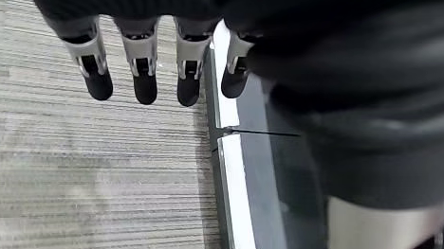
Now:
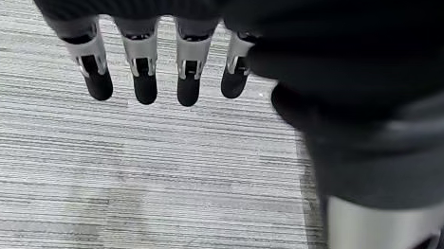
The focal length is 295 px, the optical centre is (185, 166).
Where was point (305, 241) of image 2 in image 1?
[198, 208]
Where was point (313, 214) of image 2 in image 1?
[207, 182]
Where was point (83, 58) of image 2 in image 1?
on the gripper
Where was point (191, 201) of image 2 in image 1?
[85, 179]
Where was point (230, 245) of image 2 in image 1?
[127, 220]
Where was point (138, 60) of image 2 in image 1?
on the gripper
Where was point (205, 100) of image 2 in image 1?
hidden
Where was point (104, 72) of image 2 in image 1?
on the gripper
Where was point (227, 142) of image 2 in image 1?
[123, 116]
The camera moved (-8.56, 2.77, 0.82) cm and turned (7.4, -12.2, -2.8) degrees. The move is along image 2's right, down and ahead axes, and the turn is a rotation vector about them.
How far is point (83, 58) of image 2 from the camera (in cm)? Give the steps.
In image 1: it moves with the camera, so can't triangulate
Estimated depth ≈ 15.1 cm
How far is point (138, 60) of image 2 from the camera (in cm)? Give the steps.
In image 1: it moves with the camera, so can't triangulate
Estimated depth ≈ 15.4 cm
